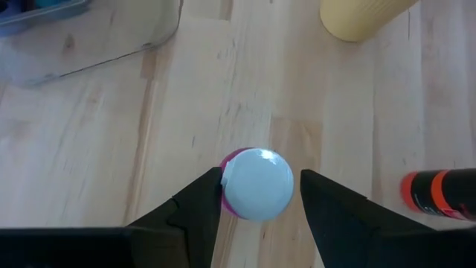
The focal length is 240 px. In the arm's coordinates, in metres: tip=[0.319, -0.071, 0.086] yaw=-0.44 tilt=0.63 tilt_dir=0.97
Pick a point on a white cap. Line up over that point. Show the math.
White cap: at (256, 181)
Going straight down, the gripper lands at: (262, 178)
Offset right in the image ≈ -0.005 m
Offset up in the image ≈ -0.003 m
Image right, in the arm's axes = (cos(yaw), sin(yaw)) = (cos(-0.44), sin(-0.44)) = (0.905, -0.426)
Image up, in the arm's axes = (-sin(yaw), cos(yaw)) = (0.426, 0.905)
Move = offset right × image right + offset up × image up = -0.005 × (0.905, -0.426) + (-0.003) × (0.426, 0.905) = (-0.006, -0.001) m
Goal = tip + move = (0.319, -0.071) + (-0.006, -0.001) = (0.313, -0.072) m
Length of the move = √((-0.006)² + (-0.001)²) = 0.006 m
Lined up to begin with (within 0.02 m)? 0.006 < 0.02, so yes
